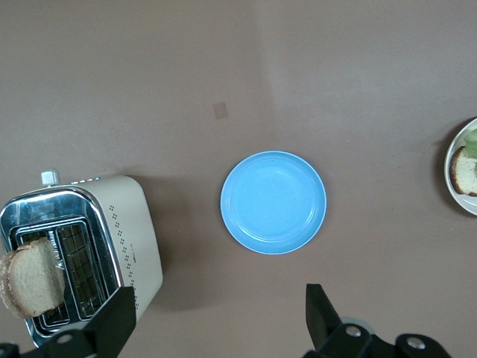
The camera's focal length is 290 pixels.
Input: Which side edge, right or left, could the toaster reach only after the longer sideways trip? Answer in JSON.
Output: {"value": "right"}
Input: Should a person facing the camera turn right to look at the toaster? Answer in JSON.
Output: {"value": "yes"}
